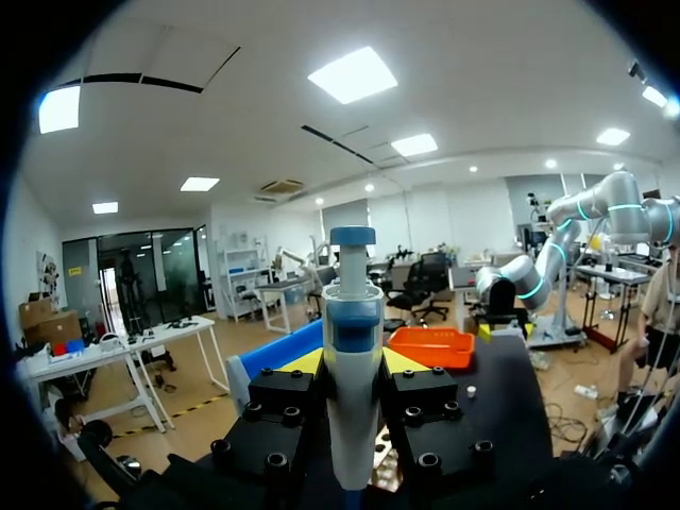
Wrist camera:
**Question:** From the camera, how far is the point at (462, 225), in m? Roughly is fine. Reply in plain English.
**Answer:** Maybe 4.8 metres.

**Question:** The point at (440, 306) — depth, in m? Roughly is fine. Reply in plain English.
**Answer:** The point at (440, 306) sits about 3.7 metres away.

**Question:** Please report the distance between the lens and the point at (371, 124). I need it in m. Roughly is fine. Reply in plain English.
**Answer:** Estimated at 2.3 metres.

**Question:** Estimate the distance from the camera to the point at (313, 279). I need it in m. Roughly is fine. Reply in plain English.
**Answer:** I'd estimate 3.1 metres.

